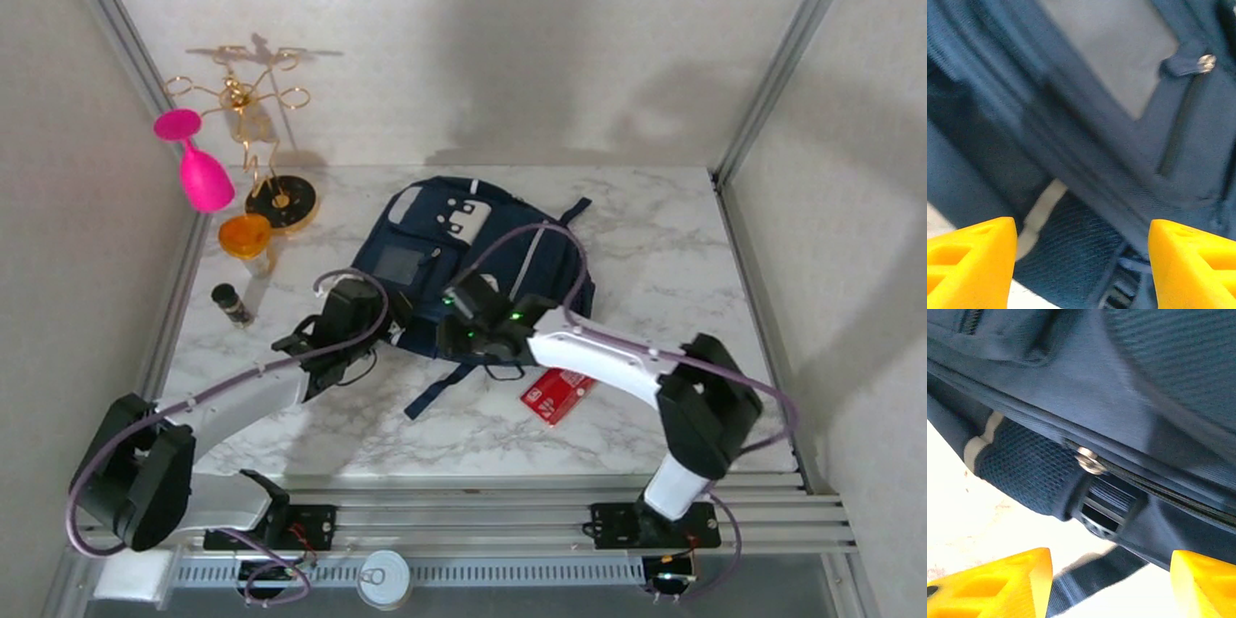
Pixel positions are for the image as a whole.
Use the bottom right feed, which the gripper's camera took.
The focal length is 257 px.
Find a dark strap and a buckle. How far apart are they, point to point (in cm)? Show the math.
Dark strap: pixel (1085, 575), depth ≈ 18.8 cm
Buckle: pixel (1105, 508), depth ≈ 14.4 cm
Offset in the image plane ≈ 5.9 cm
Depth offset = 18.8 − 14.4 = 4.4 cm
Total distance = √(offset in the image plane² + depth offset²) = √(5.9² + 4.4²) = 7.4 cm
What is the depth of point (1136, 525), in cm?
14.2
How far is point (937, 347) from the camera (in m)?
0.131
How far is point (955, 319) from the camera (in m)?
0.106
